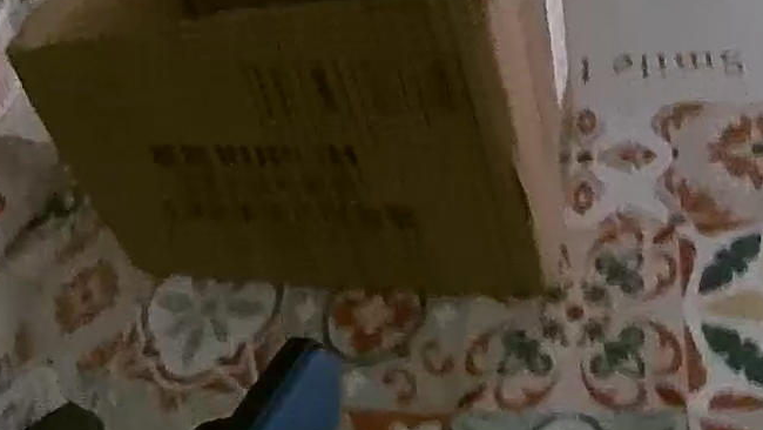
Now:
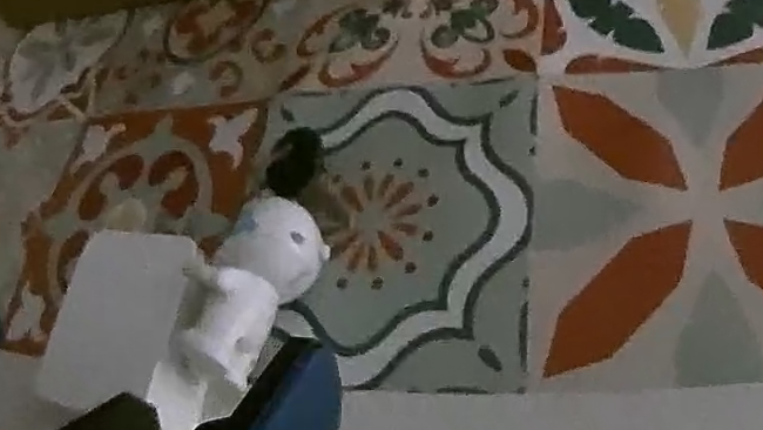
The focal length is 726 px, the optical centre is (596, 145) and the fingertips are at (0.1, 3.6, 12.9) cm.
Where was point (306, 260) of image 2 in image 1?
out of view
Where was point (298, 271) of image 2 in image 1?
out of view
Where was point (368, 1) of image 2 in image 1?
[526, 323]
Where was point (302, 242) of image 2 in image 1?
out of view
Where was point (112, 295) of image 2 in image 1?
out of view
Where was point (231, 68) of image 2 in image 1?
[404, 375]
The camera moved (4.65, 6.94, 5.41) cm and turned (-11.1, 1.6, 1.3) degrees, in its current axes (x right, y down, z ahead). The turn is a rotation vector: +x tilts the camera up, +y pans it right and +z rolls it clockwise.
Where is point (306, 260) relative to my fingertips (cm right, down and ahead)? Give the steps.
Match in image 1: out of view, so can't triangulate
Depth by eye ≈ 16.9 cm
Right of the camera ≈ -7.2 cm
Down from the camera ≈ 2.9 cm
Offset = (right, down, depth) − fingertips = (-7.2, 2.9, 16.9) − (0.1, 3.6, 12.9) = (-7.3, -0.7, 4.0) cm
Is that point where the fingertips would close? no
